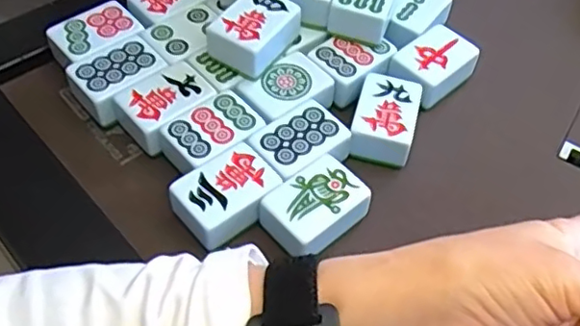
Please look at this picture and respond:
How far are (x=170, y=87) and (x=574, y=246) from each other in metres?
0.241

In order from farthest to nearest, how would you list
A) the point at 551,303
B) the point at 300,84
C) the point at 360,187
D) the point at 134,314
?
the point at 300,84 → the point at 360,187 → the point at 134,314 → the point at 551,303

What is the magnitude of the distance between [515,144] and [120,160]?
0.819ft

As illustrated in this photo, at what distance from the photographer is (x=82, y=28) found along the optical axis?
401 millimetres

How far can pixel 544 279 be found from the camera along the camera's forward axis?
0.716 ft

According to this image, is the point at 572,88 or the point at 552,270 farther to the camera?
the point at 572,88

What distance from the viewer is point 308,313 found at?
227 mm

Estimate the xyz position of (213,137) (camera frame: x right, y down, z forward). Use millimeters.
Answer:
(-44, -15, 357)

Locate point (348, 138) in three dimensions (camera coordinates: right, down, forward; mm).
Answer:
(35, -14, 364)

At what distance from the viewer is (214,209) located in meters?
0.328

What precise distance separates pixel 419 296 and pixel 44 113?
0.884 ft

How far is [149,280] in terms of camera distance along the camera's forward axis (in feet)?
0.818

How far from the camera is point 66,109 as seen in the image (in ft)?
1.298

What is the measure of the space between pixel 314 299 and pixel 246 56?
0.601ft

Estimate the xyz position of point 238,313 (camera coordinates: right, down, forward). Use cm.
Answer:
(-1.9, 5.7, 23.3)

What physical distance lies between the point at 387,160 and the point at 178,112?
0.127 meters

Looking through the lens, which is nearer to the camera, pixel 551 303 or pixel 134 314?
pixel 551 303

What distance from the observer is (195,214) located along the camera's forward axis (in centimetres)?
32.5

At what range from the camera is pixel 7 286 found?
0.838 ft

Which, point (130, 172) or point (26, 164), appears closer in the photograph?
point (130, 172)

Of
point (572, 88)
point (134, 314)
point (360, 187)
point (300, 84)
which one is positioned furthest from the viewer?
point (572, 88)

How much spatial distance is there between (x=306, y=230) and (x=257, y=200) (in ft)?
0.106

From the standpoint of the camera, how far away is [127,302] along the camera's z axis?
0.243m
